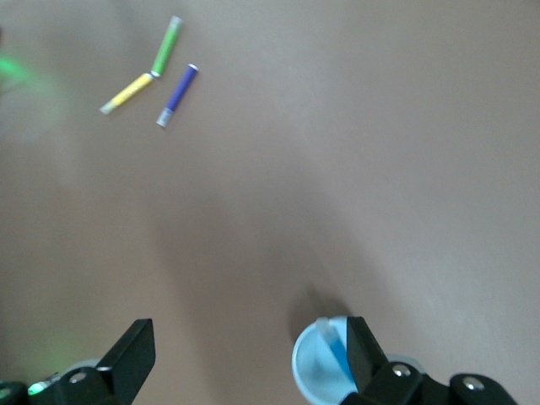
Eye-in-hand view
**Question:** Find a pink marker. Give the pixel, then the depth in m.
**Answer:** I can't answer that: there isn't a pink marker in the photo.

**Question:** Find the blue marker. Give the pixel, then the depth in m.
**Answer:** [339, 353], 0.370 m

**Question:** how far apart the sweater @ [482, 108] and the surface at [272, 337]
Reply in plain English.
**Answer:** No sweater in view, so I can't say.

